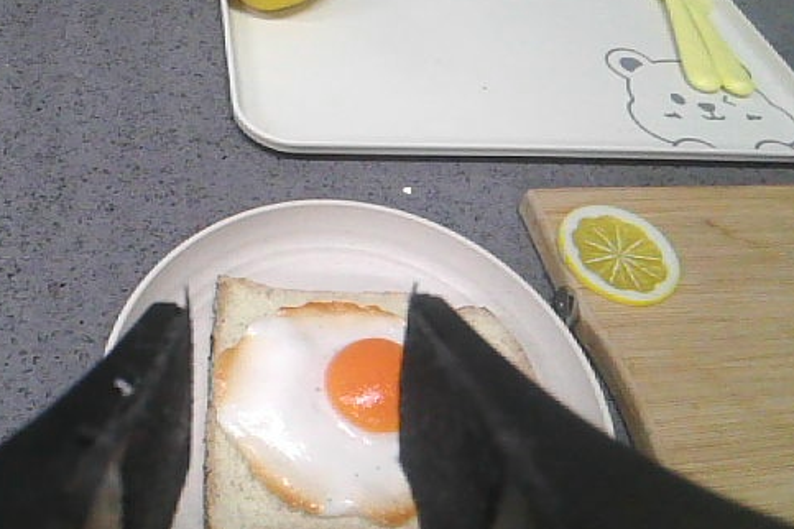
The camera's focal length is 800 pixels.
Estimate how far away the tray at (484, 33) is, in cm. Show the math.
Physical size ≈ 37.3 cm
Opposite edges: (225, 28), (761, 36)
Apparent size = √((761 − 225)² + (36 − 28)²) = 536 px
Depth = focal length × physical size / apparent size = 800 × 37.3 / 536 = 55.7 cm
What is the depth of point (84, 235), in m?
0.373
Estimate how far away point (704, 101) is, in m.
0.516
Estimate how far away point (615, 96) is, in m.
0.507
